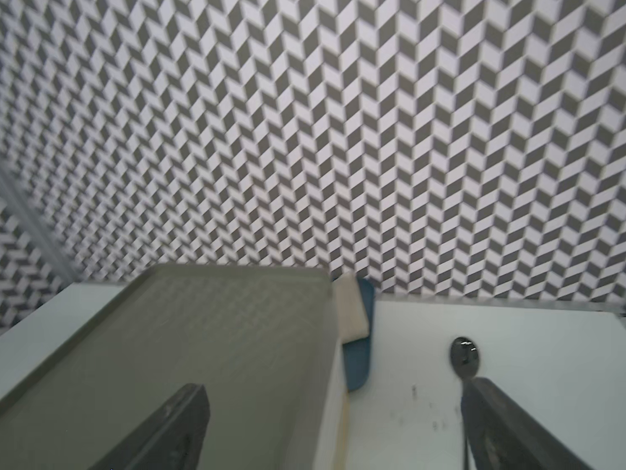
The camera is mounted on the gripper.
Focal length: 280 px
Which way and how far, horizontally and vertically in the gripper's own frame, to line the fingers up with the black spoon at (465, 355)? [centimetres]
20.0 right, 23.2 down
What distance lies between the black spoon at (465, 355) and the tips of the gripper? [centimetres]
37.5
